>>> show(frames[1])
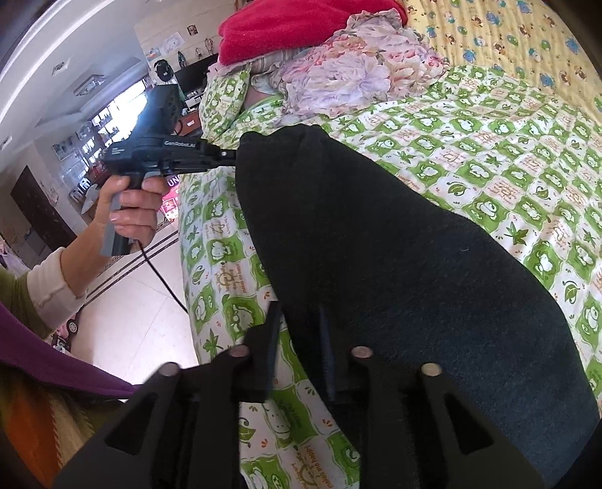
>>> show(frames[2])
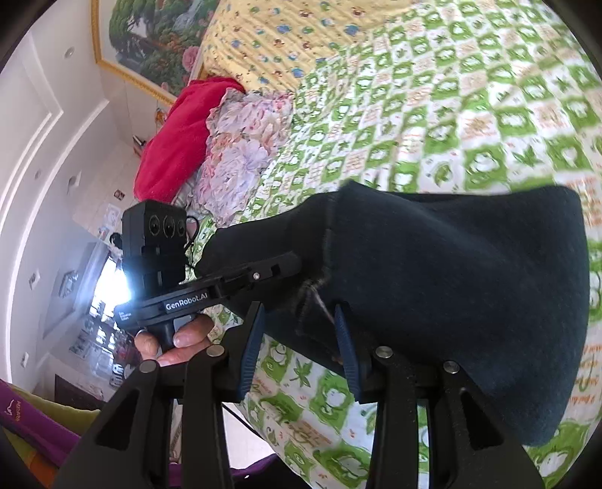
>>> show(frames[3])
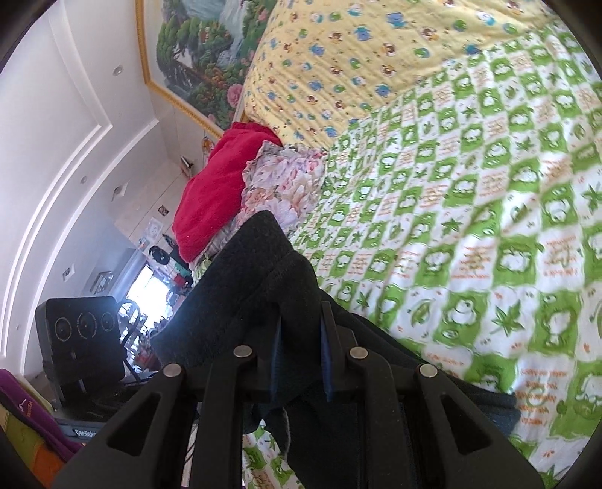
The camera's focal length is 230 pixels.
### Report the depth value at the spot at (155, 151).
216.7 centimetres.

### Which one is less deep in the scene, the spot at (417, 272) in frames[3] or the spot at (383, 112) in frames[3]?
The spot at (417, 272) in frames[3].

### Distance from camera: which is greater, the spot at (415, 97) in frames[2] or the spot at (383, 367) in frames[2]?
The spot at (415, 97) in frames[2].

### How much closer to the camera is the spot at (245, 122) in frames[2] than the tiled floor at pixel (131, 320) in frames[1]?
80.9 centimetres.

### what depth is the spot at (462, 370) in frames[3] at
11.0 centimetres.

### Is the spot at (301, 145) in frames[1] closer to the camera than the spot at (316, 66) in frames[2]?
Yes.

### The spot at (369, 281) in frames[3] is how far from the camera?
25.5 centimetres.

